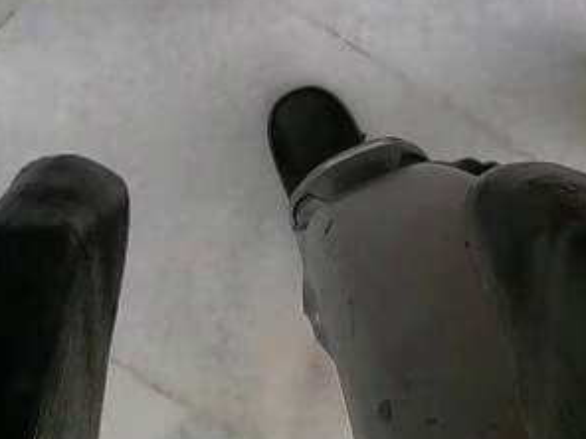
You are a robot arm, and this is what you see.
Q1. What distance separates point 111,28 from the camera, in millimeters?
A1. 601

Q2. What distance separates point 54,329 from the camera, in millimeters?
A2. 67

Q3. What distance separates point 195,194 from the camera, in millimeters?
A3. 629

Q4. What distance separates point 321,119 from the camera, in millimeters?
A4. 603

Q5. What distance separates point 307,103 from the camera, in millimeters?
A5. 607

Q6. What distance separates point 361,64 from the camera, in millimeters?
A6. 614

